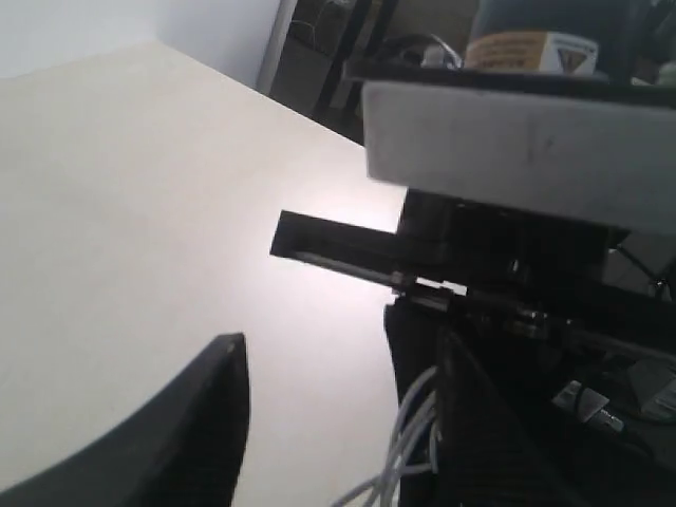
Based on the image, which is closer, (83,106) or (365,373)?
(365,373)

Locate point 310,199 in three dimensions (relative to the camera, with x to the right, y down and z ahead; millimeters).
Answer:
(-39, -45, 769)

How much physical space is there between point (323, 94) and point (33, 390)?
7.429 feet

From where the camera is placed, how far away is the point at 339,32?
322.2cm

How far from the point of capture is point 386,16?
2.443 meters

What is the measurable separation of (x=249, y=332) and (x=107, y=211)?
0.223m

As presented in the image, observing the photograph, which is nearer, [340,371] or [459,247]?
[459,247]

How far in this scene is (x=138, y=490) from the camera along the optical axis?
0.061m

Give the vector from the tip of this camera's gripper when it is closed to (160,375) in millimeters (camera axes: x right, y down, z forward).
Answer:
(-156, 96, 338)

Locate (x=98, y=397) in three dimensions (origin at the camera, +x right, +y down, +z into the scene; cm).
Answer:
(-19.2, 13.6, 42.5)

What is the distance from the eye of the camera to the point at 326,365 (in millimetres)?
532

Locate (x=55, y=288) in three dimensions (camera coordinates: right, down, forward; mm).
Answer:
(-263, 56, 491)

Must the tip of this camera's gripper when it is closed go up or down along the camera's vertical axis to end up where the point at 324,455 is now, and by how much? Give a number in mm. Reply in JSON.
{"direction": "down", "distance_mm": 164}

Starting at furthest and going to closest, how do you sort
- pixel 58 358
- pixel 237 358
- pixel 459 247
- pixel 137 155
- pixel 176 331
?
pixel 137 155 → pixel 176 331 → pixel 58 358 → pixel 459 247 → pixel 237 358

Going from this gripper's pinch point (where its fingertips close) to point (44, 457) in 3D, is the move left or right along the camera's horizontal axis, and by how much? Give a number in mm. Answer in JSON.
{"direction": "left", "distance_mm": 211}

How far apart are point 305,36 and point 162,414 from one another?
3.480 m

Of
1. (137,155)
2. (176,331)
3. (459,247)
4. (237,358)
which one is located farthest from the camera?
(137,155)

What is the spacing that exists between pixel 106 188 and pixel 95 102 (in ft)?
0.689

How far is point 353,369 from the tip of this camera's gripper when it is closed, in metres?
0.436

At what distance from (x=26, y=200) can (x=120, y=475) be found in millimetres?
592

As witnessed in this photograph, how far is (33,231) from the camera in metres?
0.536

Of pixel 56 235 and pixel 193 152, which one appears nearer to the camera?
pixel 56 235

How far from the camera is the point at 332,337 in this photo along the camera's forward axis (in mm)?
564

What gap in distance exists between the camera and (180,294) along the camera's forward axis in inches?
21.21

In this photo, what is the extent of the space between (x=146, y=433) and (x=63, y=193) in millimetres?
593

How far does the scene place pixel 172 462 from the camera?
7.0 centimetres

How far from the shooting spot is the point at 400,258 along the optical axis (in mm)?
158
